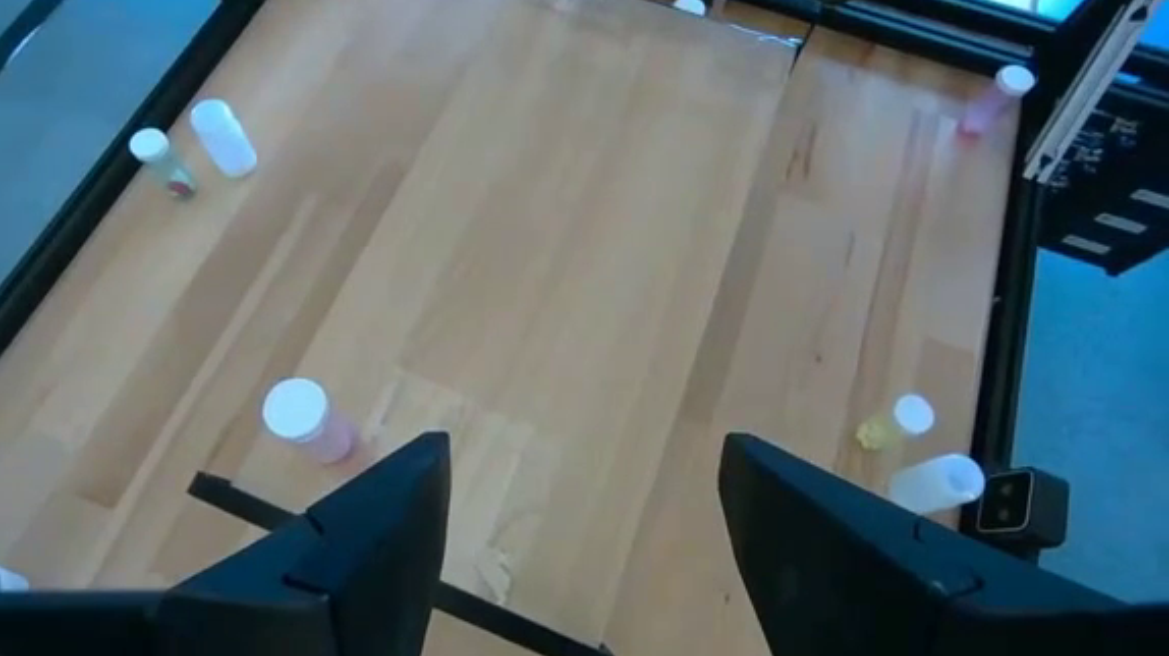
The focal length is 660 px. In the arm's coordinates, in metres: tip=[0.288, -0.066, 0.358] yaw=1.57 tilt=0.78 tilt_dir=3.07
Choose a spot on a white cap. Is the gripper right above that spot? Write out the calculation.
White cap: at (298, 404)
Where the gripper would land: (512, 594)
Error right in the image ≈ -0.095 m
Error up in the image ≈ 0.070 m
Image right, in the arm's axes = (cos(yaw), sin(yaw)) = (cos(1.57), sin(1.57)) = (0.001, 1.000)
Image up, in the arm's axes = (-sin(yaw), cos(yaw)) = (-1.000, 0.001)
Move = error right * image right + error up * image up = -0.095 * (0.001, 1.000) + 0.070 * (-1.000, 0.001) = (-0.070, -0.095) m
New position = tip + move = (0.288, -0.066) + (-0.070, -0.095) = (0.218, -0.161) m
Length of the move = sqrt((-0.070)^2 + (-0.095)^2) = 0.118 m
Lined up (within 0.02 m)? 0.118 >= 0.02, so no
